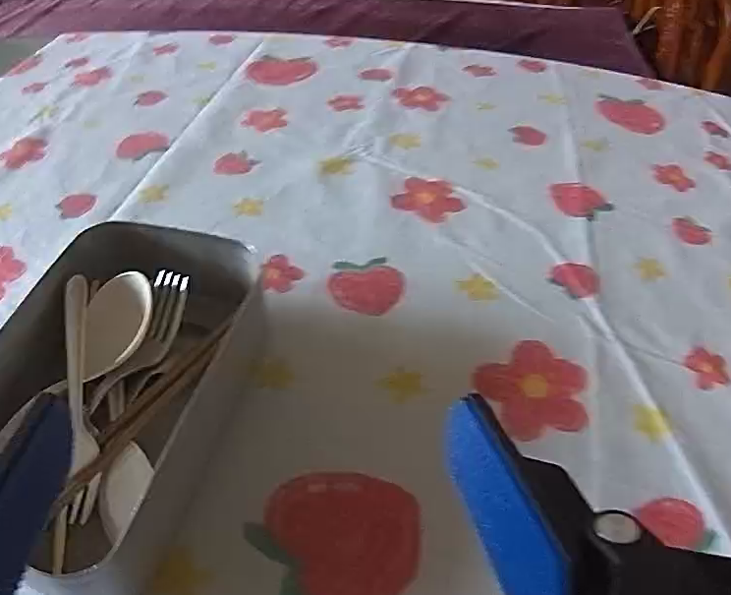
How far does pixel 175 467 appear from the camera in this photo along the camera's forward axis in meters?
0.248

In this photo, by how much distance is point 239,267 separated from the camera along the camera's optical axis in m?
0.344

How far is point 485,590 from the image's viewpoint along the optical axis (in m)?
0.253

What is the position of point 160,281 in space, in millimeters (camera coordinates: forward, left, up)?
(333, 117, 8)

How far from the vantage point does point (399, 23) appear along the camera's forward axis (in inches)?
41.00

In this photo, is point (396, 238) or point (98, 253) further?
point (396, 238)

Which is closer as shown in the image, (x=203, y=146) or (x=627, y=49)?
(x=203, y=146)

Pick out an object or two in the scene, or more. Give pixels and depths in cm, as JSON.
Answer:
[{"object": "steel fork", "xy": [171, 300], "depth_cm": 32.8}]

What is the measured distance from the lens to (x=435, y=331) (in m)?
0.366

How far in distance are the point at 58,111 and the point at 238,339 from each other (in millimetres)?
437

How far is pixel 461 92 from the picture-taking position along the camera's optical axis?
59.4 centimetres

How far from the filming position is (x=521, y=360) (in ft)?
1.151

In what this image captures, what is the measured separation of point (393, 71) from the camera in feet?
2.066

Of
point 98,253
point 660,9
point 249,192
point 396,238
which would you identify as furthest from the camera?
point 660,9

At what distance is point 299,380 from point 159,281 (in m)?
0.098

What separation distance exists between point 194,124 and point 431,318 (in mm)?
317

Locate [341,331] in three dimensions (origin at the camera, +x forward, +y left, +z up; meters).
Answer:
(0.363, 0.014, -0.021)

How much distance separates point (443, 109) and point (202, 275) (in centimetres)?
32.2
